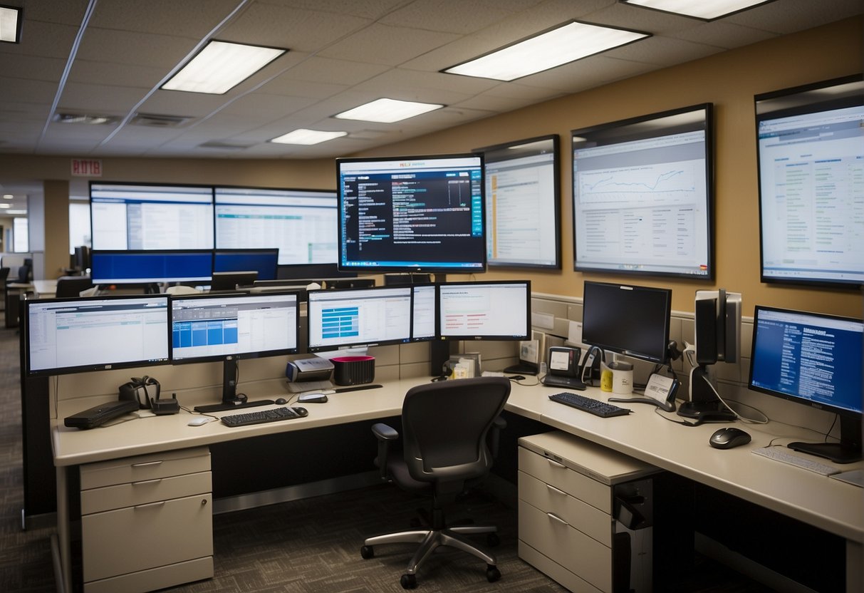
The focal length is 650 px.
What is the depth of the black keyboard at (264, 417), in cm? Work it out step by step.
Edges: (221, 423), (306, 409)
Physical size ≈ 35.6 cm
Size in the image = sqrt((306 - 221)^2 + (423 - 409)^2) = 86 px
Distance from the camera = focal length * physical size / size in the image = 650 * 35.6 / 86 = 269.1 cm
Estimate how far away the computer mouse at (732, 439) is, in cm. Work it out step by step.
Edges: (709, 440), (751, 437)
Physical size ≈ 15.1 cm
Size in the image = sqrt((751 - 709)^2 + (440 - 437)^2) = 42 px
Distance from the camera = focal length * physical size / size in the image = 650 * 15.1 / 42 = 233.7 cm
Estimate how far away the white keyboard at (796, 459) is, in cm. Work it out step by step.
Edges: (760, 448), (837, 473)
Physical size ≈ 26.8 cm
Size in the image = sqrt((837 - 760)^2 + (473 - 448)^2) = 81 px
Distance from the camera = focal length * physical size / size in the image = 650 * 26.8 / 81 = 215.1 cm
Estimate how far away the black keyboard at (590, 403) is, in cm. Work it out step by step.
Edges: (551, 394), (623, 415)
Physical size ≈ 32.8 cm
Size in the image = sqrt((623 - 551)^2 + (415 - 394)^2) = 75 px
Distance from the camera = focal length * physical size / size in the image = 650 * 32.8 / 75 = 284.3 cm
